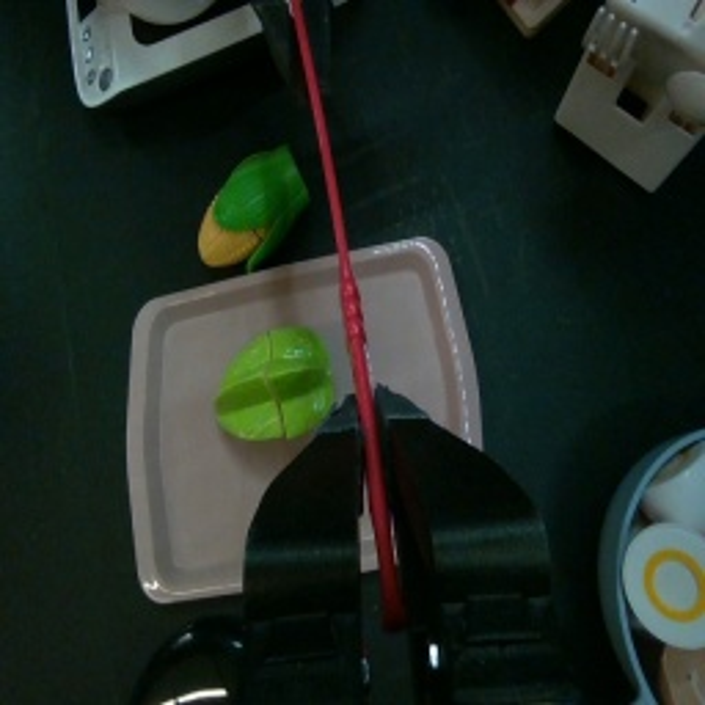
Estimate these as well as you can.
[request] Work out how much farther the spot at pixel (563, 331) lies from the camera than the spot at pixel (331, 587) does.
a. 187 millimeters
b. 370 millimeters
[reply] a
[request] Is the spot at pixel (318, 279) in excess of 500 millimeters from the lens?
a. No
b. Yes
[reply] a
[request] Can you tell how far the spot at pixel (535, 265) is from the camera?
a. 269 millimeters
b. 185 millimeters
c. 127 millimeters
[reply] a
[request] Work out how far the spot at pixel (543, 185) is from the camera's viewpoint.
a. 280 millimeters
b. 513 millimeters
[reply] a
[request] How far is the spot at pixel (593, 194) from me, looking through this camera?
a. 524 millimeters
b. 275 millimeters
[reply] b
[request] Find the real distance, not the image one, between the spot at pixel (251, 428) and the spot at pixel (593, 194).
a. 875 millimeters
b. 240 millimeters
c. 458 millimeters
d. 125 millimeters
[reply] b
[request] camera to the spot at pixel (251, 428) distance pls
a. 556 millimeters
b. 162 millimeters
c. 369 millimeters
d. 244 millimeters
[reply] d
